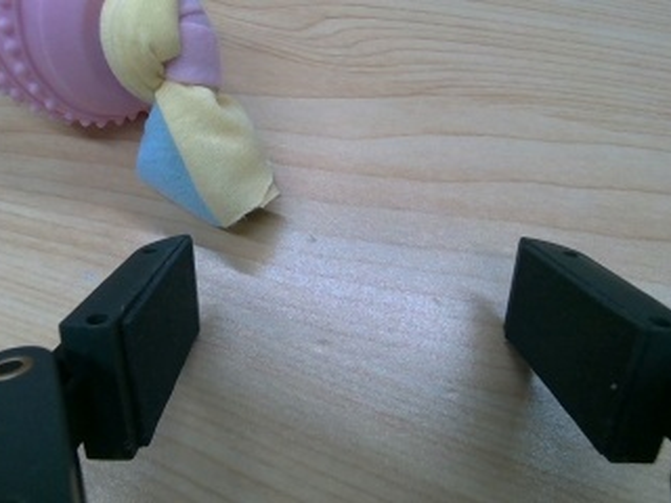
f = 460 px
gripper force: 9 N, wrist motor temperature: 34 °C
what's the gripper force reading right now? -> 9 N
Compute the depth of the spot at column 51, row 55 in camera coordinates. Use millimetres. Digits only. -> 91
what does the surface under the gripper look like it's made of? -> it looks like light wood, or something with a wood-grain finish.
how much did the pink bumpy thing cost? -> can't tell from a photo
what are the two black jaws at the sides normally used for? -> they're used for gripping and holding things.
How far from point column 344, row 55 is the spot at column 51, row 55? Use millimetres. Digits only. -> 86
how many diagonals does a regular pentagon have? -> a regular pentagon has five diagonals.
